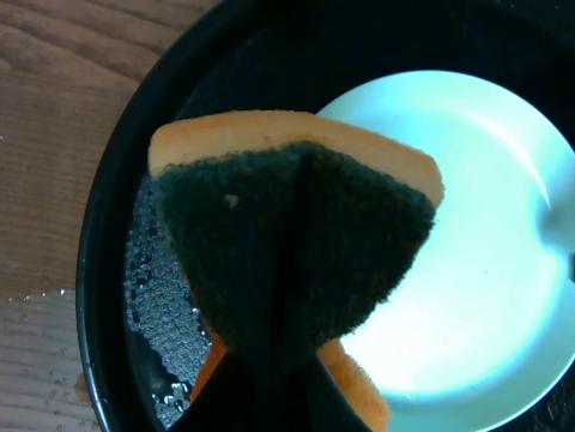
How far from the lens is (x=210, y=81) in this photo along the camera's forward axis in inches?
7.89

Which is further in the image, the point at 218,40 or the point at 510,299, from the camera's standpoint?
the point at 510,299

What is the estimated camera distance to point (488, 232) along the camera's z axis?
224 mm

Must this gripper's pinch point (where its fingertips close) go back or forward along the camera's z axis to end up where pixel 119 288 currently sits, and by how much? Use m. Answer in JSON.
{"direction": "forward", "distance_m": 0.094}

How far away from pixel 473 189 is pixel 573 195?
58 mm

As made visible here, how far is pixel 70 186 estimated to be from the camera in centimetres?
19.3

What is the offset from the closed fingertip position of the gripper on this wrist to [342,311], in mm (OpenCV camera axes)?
(15, -16, -23)

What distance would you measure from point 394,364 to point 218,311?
0.170 meters

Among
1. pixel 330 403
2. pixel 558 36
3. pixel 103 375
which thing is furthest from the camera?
pixel 558 36

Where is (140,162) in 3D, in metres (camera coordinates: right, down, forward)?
(-0.072, -0.026, 0.188)

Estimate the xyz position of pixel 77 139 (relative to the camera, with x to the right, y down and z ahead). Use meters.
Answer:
(-0.108, -0.039, 0.194)

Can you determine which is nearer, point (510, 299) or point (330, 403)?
point (330, 403)

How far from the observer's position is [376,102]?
213 millimetres

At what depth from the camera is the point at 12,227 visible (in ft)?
0.618

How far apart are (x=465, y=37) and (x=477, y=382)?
194 millimetres

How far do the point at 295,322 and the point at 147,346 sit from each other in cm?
14.7

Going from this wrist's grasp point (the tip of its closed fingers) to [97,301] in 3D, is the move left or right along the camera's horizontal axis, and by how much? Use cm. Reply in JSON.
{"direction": "left", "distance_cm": 8.5}

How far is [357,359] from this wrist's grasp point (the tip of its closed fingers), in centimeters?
13.0

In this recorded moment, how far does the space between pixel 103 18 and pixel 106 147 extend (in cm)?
7.4

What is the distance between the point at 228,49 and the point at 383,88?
8.5cm

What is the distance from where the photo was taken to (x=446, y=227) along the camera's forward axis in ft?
0.722

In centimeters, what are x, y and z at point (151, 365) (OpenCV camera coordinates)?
(-6.9, 7.5, 19.3)

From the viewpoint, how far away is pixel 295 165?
69 millimetres

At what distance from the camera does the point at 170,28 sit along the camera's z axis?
0.664ft

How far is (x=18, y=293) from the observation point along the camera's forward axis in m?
0.188

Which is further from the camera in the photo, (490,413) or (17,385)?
(490,413)

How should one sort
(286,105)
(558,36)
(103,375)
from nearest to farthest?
(103,375), (286,105), (558,36)
